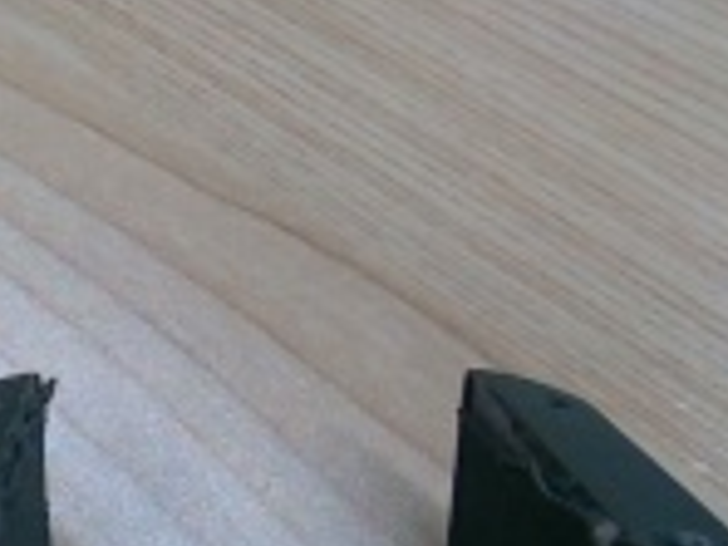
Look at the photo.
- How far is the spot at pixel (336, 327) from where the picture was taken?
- 13.2 cm
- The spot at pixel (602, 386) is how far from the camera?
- 13.2 cm
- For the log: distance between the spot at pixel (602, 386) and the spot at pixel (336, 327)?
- 3.2 cm
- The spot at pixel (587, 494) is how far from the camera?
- 7.7 cm
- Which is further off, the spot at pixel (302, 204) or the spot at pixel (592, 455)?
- the spot at pixel (302, 204)
